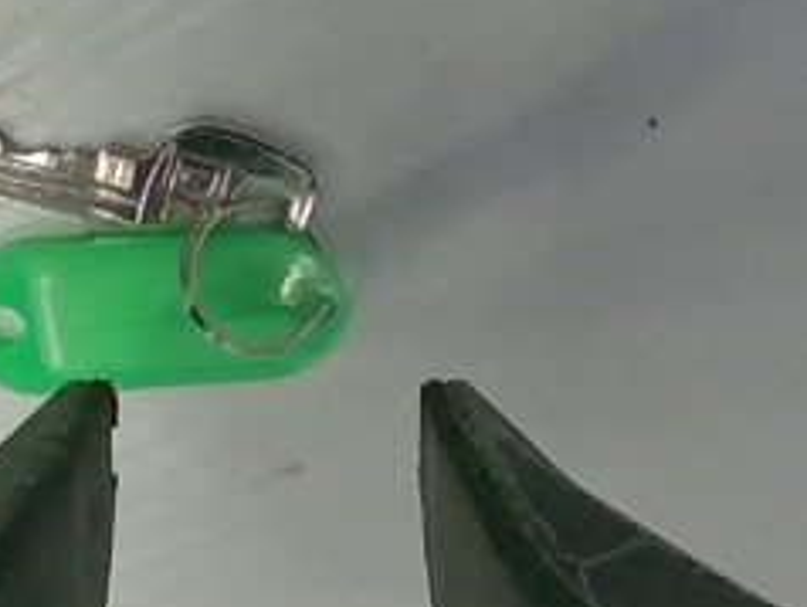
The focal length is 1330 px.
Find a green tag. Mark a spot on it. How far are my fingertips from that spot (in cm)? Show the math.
Where the fingertips would meet: at (268, 405), depth ≈ 14.9 cm
Green tag: at (55, 310), depth ≈ 16.2 cm
Ahead = object depth − fingertip depth = 16.2 − 14.9 = 1.3 cm
Right of the fingertips ≈ -2.6 cm
Down from the fingertips ≈ -1.0 cm
Straight-line distance = √(ahead² + right² + down²) = √(1.3² + (-2.6)² + (-1.0)²) = 3.1 cm
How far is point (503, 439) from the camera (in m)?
0.123
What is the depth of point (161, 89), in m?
0.154
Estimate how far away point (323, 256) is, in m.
0.162
